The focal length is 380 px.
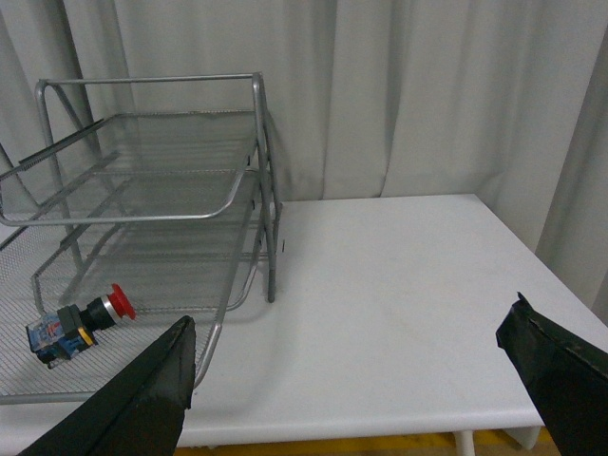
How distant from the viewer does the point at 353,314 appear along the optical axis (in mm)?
484

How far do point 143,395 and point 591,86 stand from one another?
31.08 inches

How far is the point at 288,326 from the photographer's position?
18.46 inches

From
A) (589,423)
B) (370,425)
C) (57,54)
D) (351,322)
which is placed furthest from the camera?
(57,54)

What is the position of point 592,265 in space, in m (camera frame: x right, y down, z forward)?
(0.534, 0.061, 0.695)

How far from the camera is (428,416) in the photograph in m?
0.360

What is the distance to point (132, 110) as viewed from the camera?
63.0cm

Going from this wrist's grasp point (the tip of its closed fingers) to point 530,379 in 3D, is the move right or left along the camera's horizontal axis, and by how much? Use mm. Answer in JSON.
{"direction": "right", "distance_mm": 46}

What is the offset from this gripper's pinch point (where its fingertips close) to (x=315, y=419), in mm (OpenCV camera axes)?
(3, 157, 260)

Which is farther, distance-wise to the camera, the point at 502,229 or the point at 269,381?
the point at 502,229

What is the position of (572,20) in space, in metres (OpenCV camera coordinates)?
(0.396, -0.314, 0.555)

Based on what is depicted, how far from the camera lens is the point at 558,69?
1.936 ft

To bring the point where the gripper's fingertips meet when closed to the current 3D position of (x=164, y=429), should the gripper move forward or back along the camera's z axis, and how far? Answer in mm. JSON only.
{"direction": "back", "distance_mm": 19}

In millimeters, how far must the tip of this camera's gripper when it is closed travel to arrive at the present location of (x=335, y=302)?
413

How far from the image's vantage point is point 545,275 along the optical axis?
0.544 meters

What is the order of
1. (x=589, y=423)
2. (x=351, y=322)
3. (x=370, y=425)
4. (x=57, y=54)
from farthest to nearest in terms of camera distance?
1. (x=57, y=54)
2. (x=351, y=322)
3. (x=370, y=425)
4. (x=589, y=423)

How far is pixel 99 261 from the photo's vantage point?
1.911 feet

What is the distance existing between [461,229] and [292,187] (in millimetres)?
318

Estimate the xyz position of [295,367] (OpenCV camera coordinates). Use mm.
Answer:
(-9, 148, 415)

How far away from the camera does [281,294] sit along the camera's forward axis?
20.53 inches

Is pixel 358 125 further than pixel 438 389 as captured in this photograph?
Yes

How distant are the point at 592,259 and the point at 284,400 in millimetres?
646

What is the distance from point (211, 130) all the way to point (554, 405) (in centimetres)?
63.7

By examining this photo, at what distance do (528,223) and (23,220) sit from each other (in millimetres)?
772

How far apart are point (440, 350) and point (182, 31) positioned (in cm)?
57.7

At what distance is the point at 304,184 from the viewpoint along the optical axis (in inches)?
28.88

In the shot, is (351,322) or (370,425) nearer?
(370,425)
